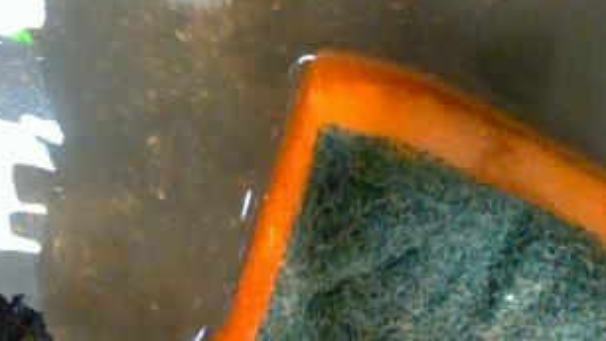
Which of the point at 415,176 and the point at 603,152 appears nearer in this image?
the point at 415,176

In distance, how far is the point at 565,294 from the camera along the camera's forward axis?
85 millimetres

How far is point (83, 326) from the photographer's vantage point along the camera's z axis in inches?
4.54

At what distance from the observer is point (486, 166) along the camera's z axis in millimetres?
84

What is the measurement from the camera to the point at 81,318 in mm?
115

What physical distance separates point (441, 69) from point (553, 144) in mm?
23

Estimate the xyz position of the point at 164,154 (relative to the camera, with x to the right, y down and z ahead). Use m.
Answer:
(-0.021, -0.003, 0.102)

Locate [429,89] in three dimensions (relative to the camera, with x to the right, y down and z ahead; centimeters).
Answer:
(1.9, -1.2, 9.6)

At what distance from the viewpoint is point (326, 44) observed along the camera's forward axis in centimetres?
9.4

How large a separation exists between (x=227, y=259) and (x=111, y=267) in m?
0.02

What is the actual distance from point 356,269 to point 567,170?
38mm

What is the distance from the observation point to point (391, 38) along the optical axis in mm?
94

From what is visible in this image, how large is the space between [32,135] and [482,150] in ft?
0.22

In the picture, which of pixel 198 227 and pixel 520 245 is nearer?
pixel 520 245

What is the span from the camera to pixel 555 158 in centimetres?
9.9

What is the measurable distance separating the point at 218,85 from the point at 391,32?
0.090 ft

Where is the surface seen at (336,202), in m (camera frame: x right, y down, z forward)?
(0.005, 0.004, 0.084)

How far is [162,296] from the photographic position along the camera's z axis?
113 millimetres

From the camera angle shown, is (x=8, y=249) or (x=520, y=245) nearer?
(x=520, y=245)

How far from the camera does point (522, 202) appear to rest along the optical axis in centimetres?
8.1
